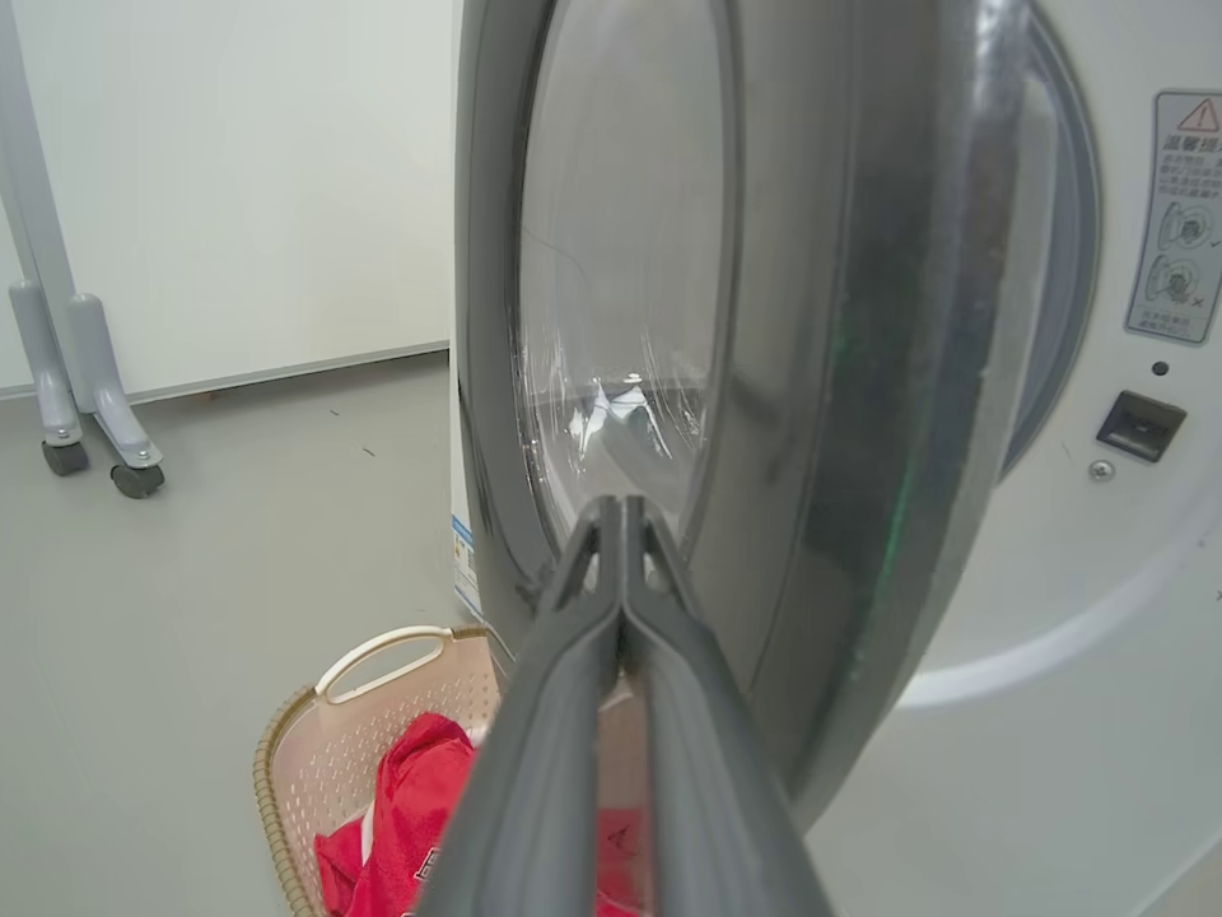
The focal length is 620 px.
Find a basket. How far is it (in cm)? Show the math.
Pixel: (334, 734)
Opposite edges: (271, 850), (460, 628)
Size in pixels = √((460 − 271)² + (850 − 628)²) = 292 px
True size ≈ 18.9 cm
Depth = focal length × true size ÷ size in pixels = 620 × 18.9 ÷ 292 = 40.1 cm
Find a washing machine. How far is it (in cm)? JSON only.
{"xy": [1091, 568], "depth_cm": 22.4}
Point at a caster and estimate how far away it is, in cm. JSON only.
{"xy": [135, 482], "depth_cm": 83.0}
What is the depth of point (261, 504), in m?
0.86
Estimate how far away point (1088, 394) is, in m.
0.21
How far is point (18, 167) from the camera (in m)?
0.73
